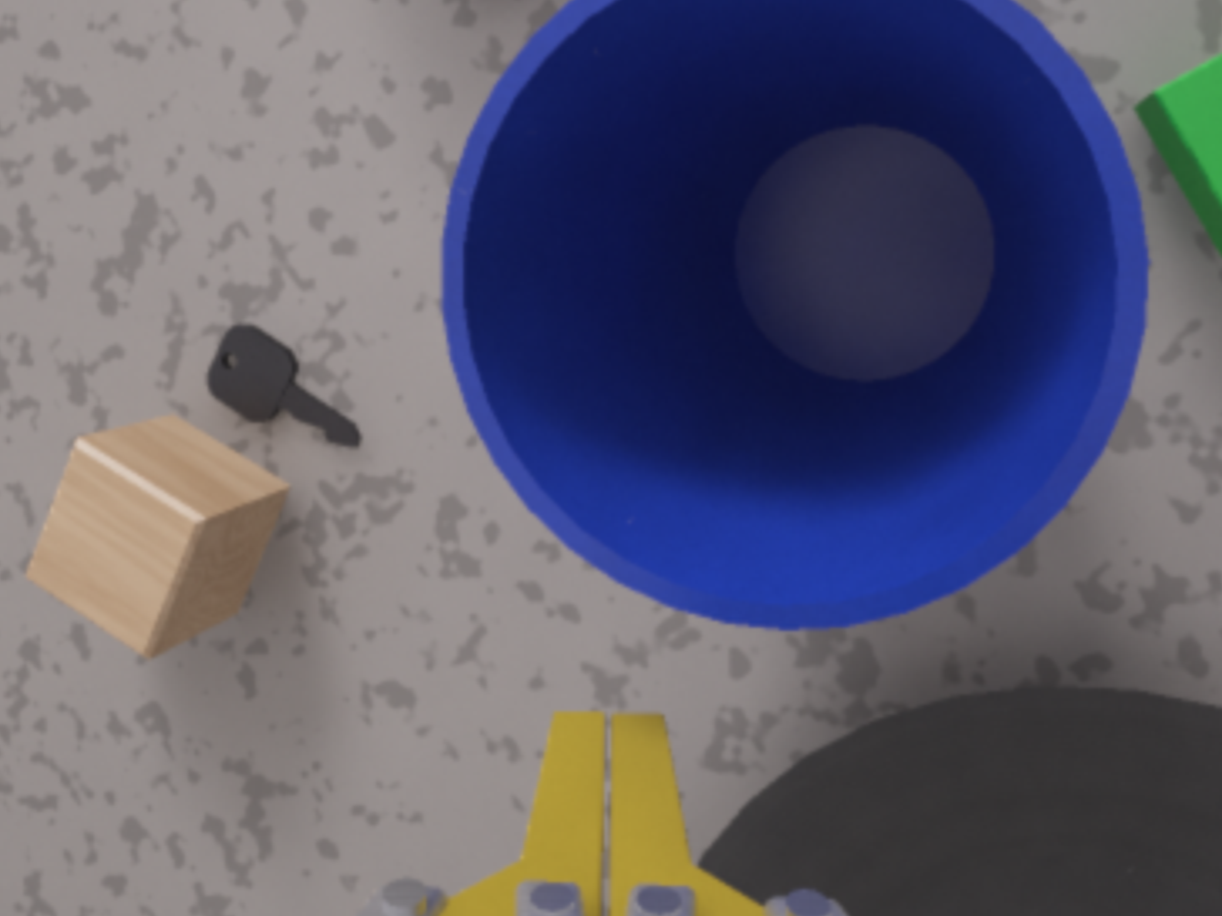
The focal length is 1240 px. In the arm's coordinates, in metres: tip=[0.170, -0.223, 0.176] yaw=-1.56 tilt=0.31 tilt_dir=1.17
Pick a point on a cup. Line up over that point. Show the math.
Cup: pixel (793, 276)
Spot straight below the gripper: (744, 563)
Offset right in the image ≈ 0.009 m
Offset up in the image ≈ 0.061 m
Image right, in the arm's axes = (cos(yaw), sin(yaw)) = (cos(-1.56), sin(-1.56)) = (0.011, -1.000)
Image up, in the arm's axes = (-sin(yaw), cos(yaw)) = (1.000, 0.011)
Move = offset right × image right + offset up × image up = 0.009 × (0.011, -1.000) + 0.061 × (1.000, 0.011) = (0.061, -0.008) m
Goal = tip + move = (0.170, -0.223) + (0.061, -0.008) = (0.231, -0.231) m
Distance to move = √(0.061² + (-0.008)²) = 0.062 m
Lined up before the move (within 0.02 m)? 0.062 ≥ 0.02, so no
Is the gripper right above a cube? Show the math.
Cube: pixel (156, 531)
Spot straight below the gripper: (744, 563)
Offset right in the image ≈ -0.120 m
Offset up in the image ≈ 0.004 m
Image right, in the arm's axes = (cos(yaw), sin(yaw)) = (cos(-1.56), sin(-1.56)) = (0.011, -1.000)
Image up, in the arm's axes = (-sin(yaw), cos(yaw)) = (1.000, 0.011)
Move = offset right × image right + offset up × image up = -0.120 × (0.011, -1.000) + 0.004 × (1.000, 0.011) = (0.003, 0.120) m
Goal = tip + move = (0.170, -0.223) + (0.003, 0.120) = (0.173, -0.103) m
Distance to move = √(0.003² + 0.120²) = 0.120 m
Lined up (within 0.02 m)? 0.120 ≥ 0.02, so no
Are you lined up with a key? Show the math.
Key: pixel (270, 384)
Spot straight below the gripper: (744, 563)
Offset right in the image ≈ -0.113 m
Offset up in the image ≈ 0.032 m
Image right, in the arm's axes = (cos(yaw), sin(yaw)) = (cos(-1.56), sin(-1.56)) = (0.011, -1.000)
Image up, in the arm's axes = (-sin(yaw), cos(yaw)) = (1.000, 0.011)
Move = offset right × image right + offset up × image up = -0.113 × (0.011, -1.000) + 0.032 × (1.000, 0.011) = (0.031, 0.113) m
Goal = tip + move = (0.170, -0.223) + (0.031, 0.113) = (0.201, -0.110) m
Distance to move = √(0.031² + 0.113²) = 0.117 m
Lined up (within 0.02 m)? 0.117 ≥ 0.02, so no
